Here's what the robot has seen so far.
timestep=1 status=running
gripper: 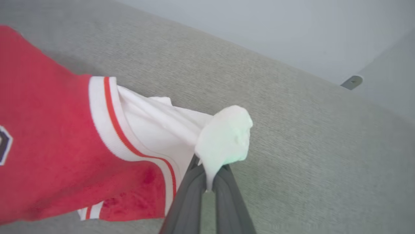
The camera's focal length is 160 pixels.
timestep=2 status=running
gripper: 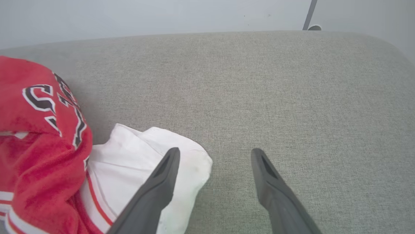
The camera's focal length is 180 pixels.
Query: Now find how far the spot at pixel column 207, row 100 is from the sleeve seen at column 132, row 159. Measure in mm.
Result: 112
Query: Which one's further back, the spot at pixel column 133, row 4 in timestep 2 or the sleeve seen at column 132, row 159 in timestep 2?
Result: spot at pixel column 133, row 4 in timestep 2
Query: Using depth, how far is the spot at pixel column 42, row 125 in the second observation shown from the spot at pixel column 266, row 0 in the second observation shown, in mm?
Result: 505
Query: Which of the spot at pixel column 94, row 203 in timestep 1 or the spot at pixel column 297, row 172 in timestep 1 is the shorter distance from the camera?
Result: spot at pixel column 94, row 203 in timestep 1
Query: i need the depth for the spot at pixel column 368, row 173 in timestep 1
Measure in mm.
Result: 198
